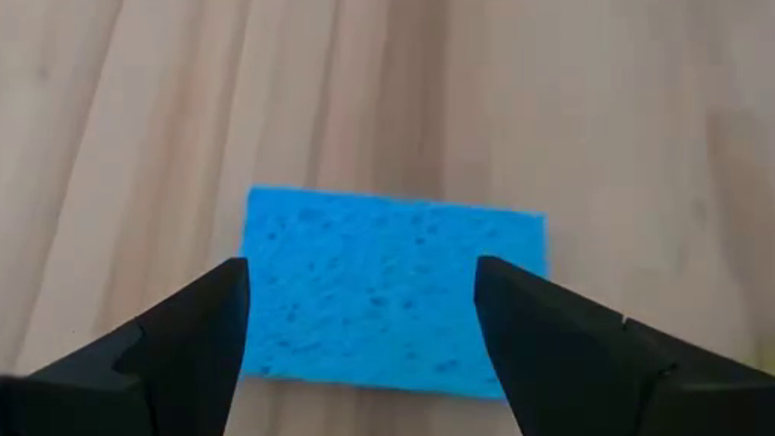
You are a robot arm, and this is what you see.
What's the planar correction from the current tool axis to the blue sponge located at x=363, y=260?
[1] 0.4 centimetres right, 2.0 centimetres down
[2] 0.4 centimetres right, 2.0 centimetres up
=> 1
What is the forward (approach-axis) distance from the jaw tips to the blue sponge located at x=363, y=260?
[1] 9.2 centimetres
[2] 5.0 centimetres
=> 2
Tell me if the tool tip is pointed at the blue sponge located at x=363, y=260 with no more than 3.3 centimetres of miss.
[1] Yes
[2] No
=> 1
